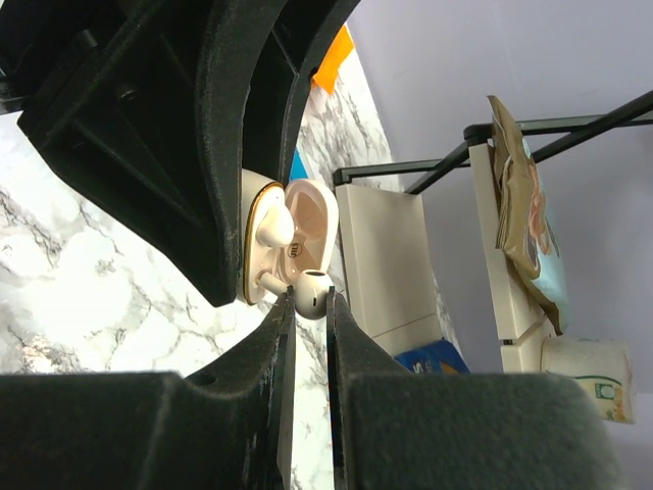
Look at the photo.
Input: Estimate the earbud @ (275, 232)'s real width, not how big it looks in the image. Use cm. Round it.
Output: The estimated width of the earbud @ (275, 232) is 1 centimetre.
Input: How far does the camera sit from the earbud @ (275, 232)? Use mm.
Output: The earbud @ (275, 232) has a depth from the camera of 138 millimetres.
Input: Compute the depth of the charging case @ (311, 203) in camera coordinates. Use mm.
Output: The distance from the camera to the charging case @ (311, 203) is 149 millimetres.
